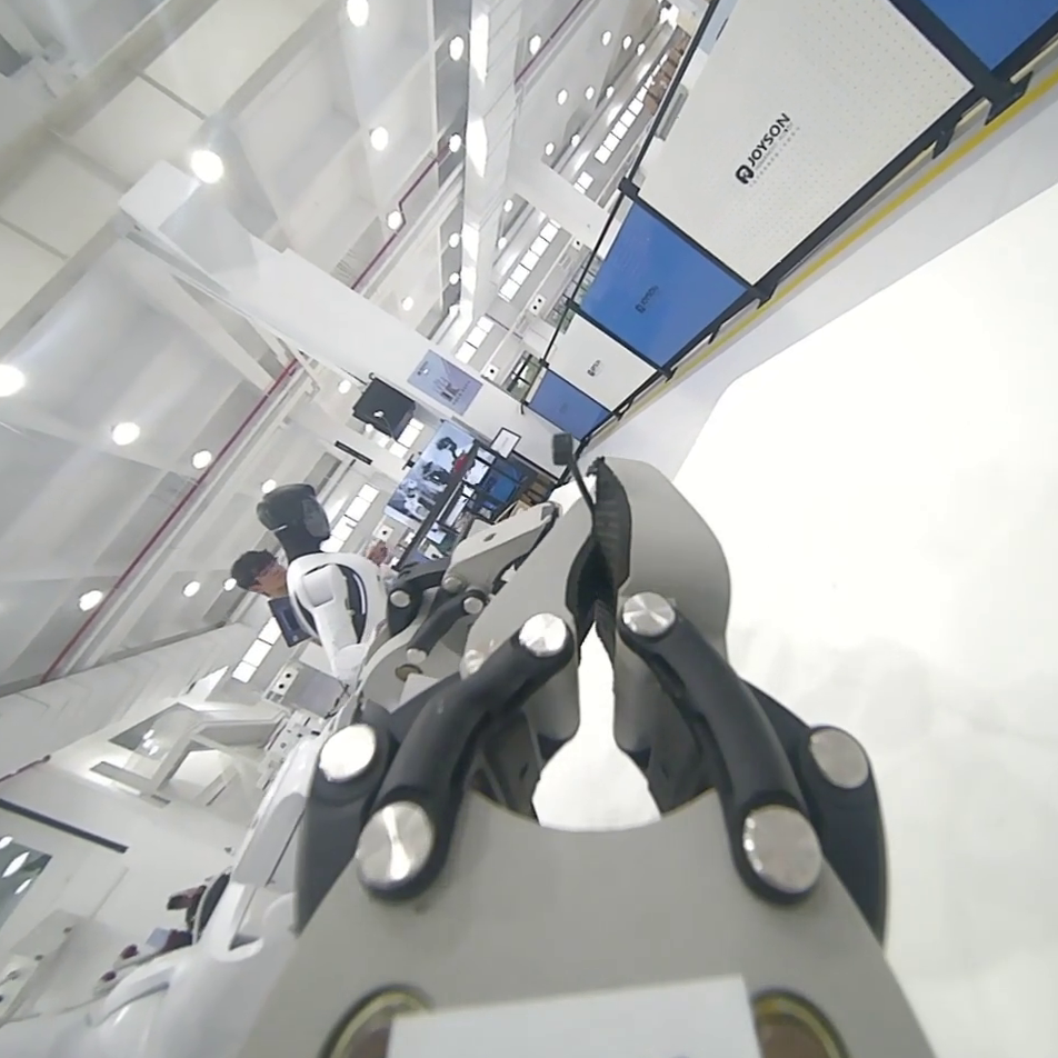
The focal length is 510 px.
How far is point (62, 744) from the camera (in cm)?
476.6
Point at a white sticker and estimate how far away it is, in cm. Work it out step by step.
Location: (675, 1049)
Edges: (388, 1046), (757, 1046)
Span in the image = 757 - 388 = 369 px
Actual span: about 3.4 cm
Depth = focal length * actual span / span in the image = 510 * 3.4 / 369 = 4.7 cm
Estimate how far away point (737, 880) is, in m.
0.058
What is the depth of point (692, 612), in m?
0.096
